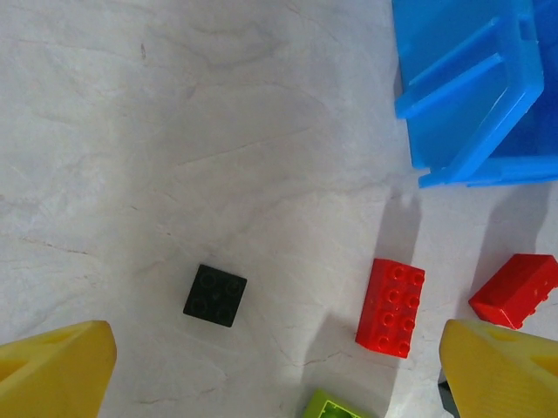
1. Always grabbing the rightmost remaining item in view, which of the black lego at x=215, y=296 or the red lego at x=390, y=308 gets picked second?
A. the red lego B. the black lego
B.
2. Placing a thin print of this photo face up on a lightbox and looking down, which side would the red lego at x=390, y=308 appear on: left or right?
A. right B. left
A.
